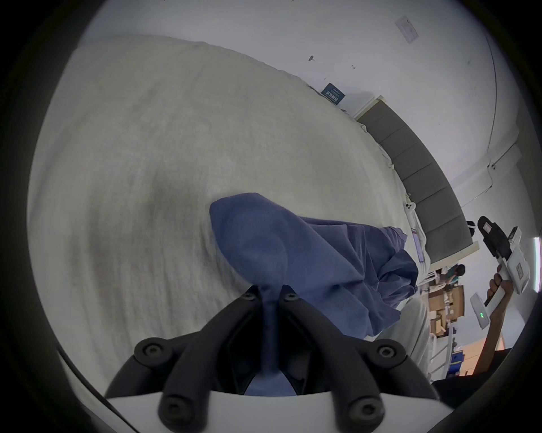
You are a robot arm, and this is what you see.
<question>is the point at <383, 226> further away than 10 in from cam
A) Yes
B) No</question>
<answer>A</answer>
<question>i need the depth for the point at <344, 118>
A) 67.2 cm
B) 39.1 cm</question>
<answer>A</answer>
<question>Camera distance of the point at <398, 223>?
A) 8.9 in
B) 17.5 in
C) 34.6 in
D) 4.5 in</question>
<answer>B</answer>
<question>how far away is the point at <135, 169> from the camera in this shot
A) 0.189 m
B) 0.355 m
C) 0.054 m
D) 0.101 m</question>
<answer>D</answer>
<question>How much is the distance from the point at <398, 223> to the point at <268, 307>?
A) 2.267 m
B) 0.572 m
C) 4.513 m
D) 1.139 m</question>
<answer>B</answer>
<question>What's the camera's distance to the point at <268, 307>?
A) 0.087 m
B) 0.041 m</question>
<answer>A</answer>
